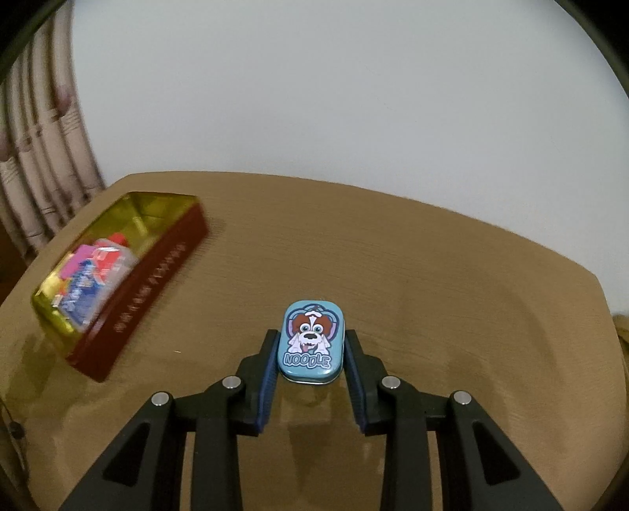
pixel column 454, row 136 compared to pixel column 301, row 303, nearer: pixel column 301, row 303
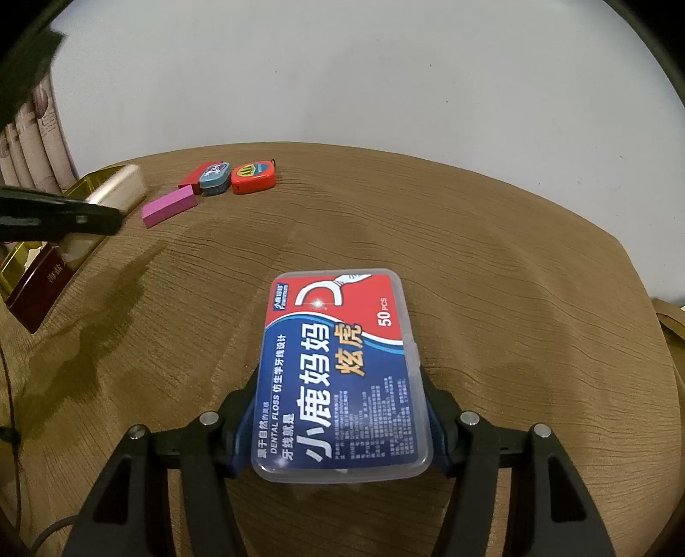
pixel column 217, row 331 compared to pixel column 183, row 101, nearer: pixel column 217, row 331
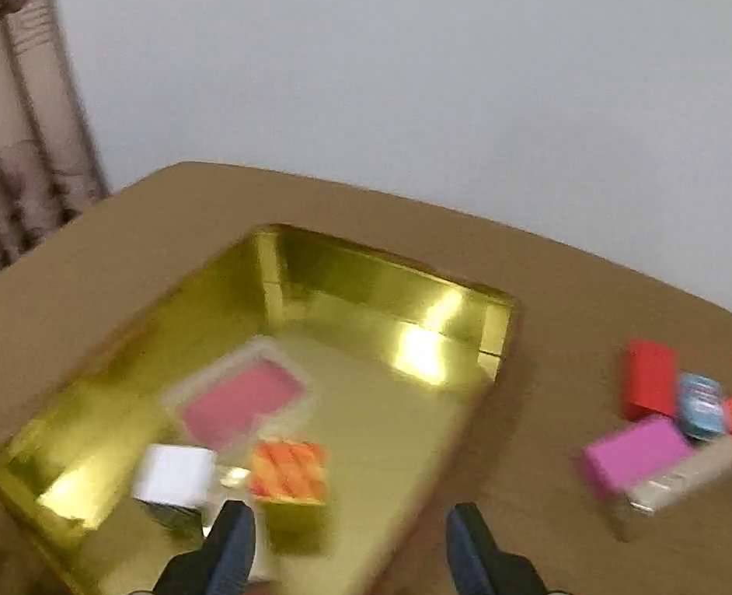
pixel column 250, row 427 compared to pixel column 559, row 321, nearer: pixel column 250, row 427
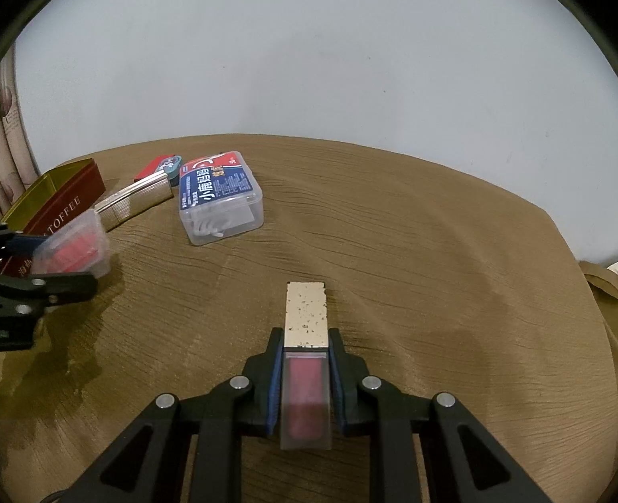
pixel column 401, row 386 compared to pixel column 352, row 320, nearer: pixel column 401, row 386
